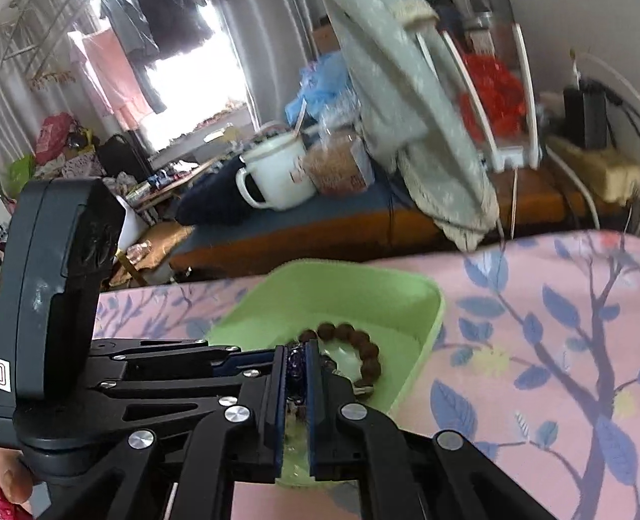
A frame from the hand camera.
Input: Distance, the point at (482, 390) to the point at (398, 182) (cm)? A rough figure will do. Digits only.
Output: 26
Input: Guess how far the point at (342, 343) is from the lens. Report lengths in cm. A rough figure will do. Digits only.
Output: 25
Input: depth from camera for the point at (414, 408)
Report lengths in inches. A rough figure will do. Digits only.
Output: 7
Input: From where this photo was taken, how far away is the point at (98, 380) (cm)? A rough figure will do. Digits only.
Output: 9
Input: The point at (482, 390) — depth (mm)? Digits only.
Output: 178
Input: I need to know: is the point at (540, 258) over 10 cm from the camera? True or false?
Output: True.
